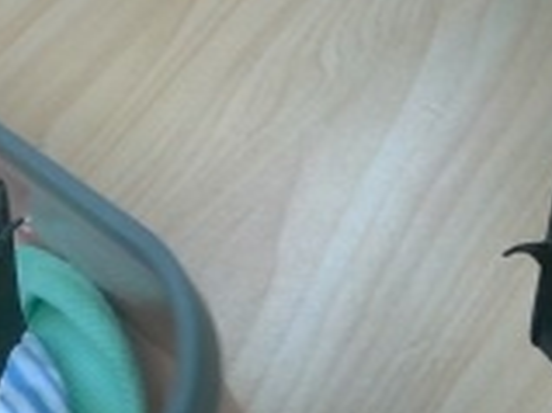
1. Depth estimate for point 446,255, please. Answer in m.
Looks like 0.235 m.
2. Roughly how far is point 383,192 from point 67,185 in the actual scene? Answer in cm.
roughly 12.0 cm
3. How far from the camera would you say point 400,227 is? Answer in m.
The camera is 0.243 m from point 400,227.
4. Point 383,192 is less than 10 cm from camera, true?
No
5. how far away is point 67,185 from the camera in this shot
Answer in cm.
16.4 cm, roughly.
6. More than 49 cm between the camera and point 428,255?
No
